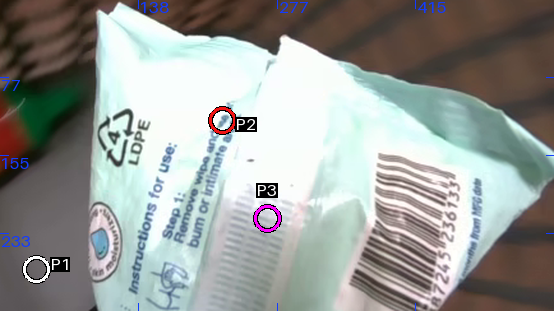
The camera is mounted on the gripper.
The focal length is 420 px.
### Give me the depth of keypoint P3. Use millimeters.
64 mm.

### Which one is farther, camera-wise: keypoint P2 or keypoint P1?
Keypoint P1.

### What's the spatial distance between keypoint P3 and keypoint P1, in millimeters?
235 mm.

